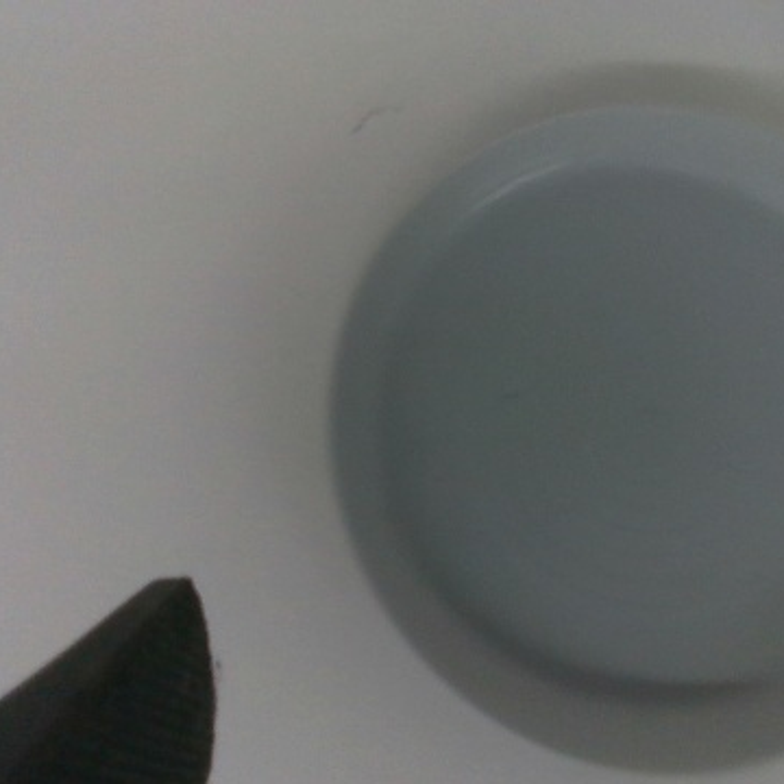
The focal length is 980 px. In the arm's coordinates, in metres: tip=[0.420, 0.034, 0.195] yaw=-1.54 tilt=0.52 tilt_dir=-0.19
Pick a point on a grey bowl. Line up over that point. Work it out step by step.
Grey bowl: pixel (658, 425)
Going straight down, the gripper lands at: (434, 585)
Error right in the picture ≈ 0.067 m
Error up in the picture ≈ 0.045 m
Picture right, in the arm's axes = (cos(yaw), sin(yaw)) = (cos(-1.54), sin(-1.54)) = (0.031, -1.000)
Picture up, in the arm's axes = (-sin(yaw), cos(yaw)) = (1.000, 0.031)
Move = error right × picture right + error up × picture up = 0.067 × (0.031, -1.000) + 0.045 × (1.000, 0.031) = (0.047, -0.066) m
Goal = tip + move = (0.420, 0.034) + (0.047, -0.066) = (0.467, -0.032) m
Distance to move = √(0.047² + (-0.066)²) = 0.081 m
Lined up before the move (within 0.02 m)? 0.081 ≥ 0.02, so no
